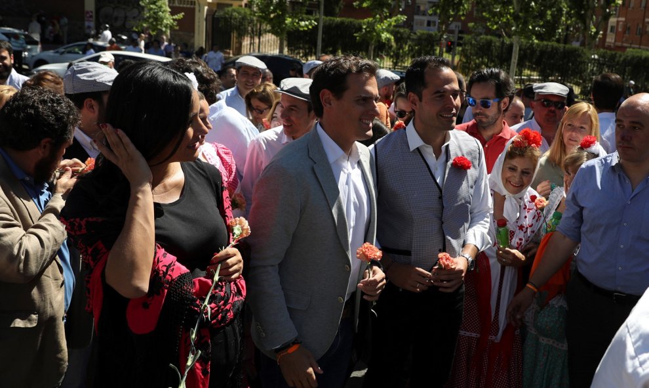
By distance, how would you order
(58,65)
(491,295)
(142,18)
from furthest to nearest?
(142,18) → (58,65) → (491,295)

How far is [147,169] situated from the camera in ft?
7.39

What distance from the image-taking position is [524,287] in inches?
167

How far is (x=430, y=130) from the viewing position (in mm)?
3709

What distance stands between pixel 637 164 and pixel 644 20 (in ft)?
188

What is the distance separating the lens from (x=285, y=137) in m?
4.66

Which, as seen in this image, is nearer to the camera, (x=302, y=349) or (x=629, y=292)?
(x=302, y=349)

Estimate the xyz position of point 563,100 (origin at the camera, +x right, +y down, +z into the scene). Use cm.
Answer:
(247, -96, 612)

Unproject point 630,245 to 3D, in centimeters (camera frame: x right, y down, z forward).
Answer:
(178, 30, 344)

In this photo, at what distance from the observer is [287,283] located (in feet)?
9.89

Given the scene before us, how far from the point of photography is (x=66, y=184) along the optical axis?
3076 millimetres

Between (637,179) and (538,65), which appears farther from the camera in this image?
(538,65)

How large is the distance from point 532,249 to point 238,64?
4.83 metres

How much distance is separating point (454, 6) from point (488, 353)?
29.4 m

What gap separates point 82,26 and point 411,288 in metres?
40.8

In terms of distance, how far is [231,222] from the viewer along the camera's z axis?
8.60 feet

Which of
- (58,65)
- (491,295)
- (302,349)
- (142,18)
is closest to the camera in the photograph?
(302,349)

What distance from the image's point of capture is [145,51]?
27969 millimetres

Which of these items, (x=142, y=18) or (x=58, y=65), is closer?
(x=58, y=65)

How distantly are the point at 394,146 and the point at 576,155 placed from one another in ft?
4.95

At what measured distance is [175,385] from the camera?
238 centimetres

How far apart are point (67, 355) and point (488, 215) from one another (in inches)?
103

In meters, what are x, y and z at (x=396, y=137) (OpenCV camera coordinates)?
(0.46, -0.36, 3.77)
